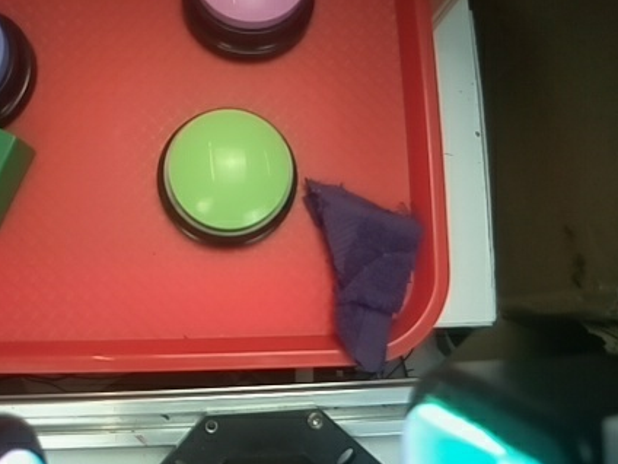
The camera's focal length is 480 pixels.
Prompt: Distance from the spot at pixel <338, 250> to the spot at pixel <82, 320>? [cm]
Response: 16.3 cm

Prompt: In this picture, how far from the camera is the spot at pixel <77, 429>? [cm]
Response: 25.7 cm

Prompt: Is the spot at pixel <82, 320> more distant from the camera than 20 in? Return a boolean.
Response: False

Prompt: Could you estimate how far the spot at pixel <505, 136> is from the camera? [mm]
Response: 348 mm

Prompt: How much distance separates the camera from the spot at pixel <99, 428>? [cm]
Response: 25.9 cm

